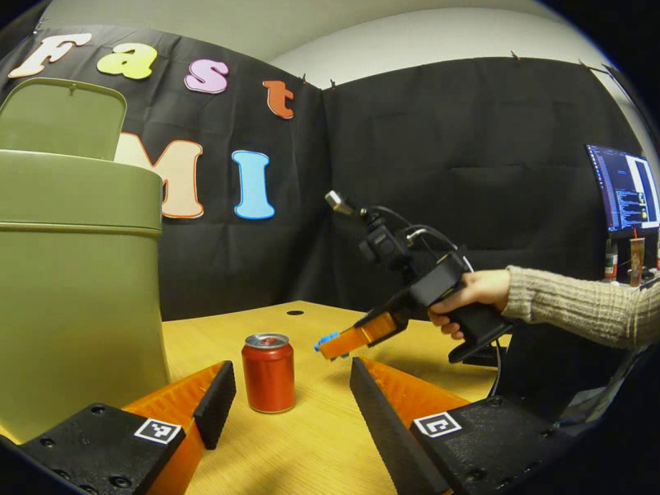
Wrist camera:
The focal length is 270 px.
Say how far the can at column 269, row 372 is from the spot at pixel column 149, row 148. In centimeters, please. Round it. 76 cm
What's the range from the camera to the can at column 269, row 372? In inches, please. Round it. 10 in
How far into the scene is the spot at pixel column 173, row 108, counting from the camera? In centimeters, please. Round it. 64 cm
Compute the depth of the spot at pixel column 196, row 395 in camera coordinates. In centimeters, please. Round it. 9 cm
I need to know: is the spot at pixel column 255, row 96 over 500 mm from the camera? yes
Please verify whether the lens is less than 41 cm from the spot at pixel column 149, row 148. no
